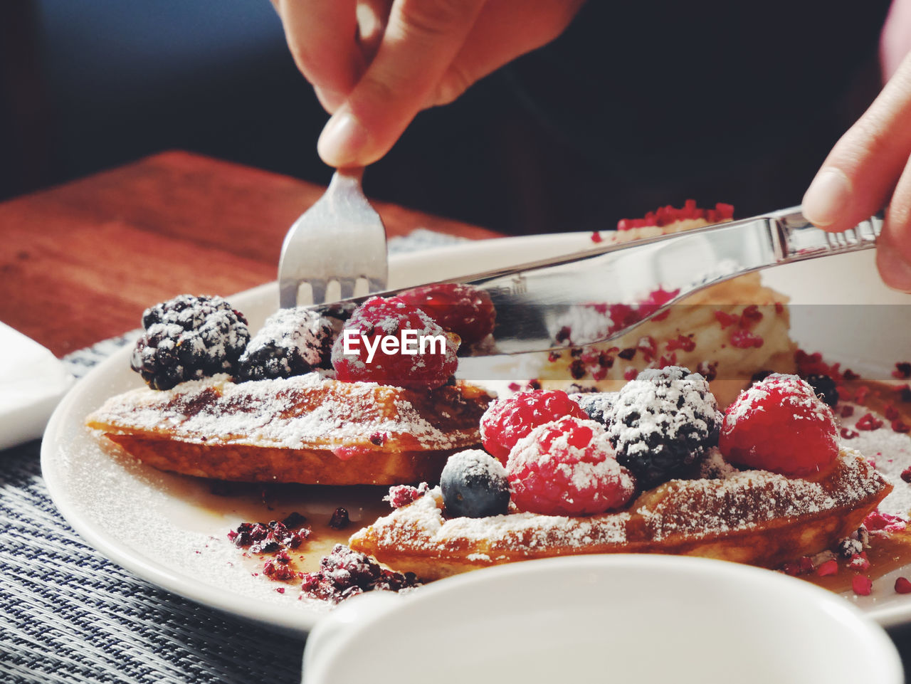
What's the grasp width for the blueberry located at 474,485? 15 millimeters.
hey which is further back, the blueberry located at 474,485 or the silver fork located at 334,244 The silver fork.
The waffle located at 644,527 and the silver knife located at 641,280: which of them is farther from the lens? The silver knife.
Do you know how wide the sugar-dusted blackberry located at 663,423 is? 21 millimeters.
